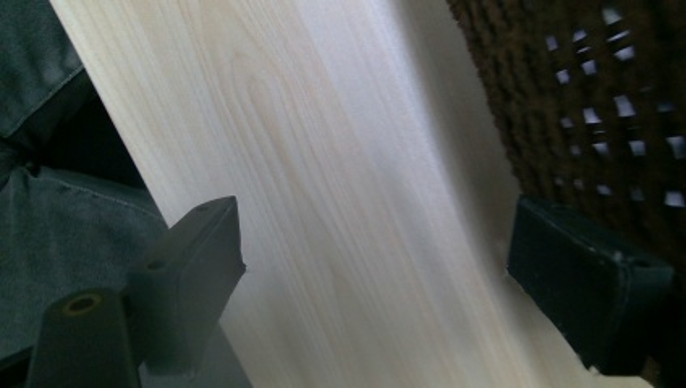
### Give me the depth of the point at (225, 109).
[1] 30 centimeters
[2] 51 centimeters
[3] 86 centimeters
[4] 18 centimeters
[4]

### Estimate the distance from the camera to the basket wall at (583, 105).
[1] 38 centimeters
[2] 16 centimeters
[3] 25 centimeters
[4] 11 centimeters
[4]

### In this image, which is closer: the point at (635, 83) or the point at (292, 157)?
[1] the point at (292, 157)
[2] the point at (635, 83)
[2]

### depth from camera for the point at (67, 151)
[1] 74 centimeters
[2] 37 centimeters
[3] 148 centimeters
[2]

